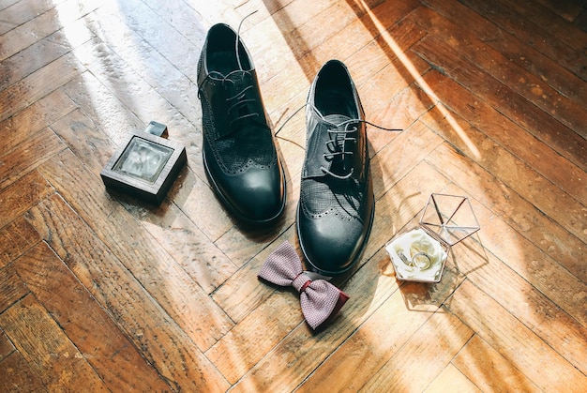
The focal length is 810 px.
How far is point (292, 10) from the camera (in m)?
1.22
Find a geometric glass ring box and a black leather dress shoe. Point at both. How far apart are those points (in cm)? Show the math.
Geometric glass ring box: pixel (432, 238), depth ≈ 101.8 cm
Black leather dress shoe: pixel (335, 174), depth ≈ 101.0 cm
Gap across the image ≈ 14.8 cm
Depth gap = 101.8 - 101.0 = 0.8 cm
Straight-line distance = √(gap across the image² + depth gap²) = √(14.8² + 0.8²) = 14.8 cm
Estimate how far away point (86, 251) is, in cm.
101.2
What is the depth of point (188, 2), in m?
1.21
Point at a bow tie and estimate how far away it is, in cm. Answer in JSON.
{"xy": [308, 289], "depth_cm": 97.8}
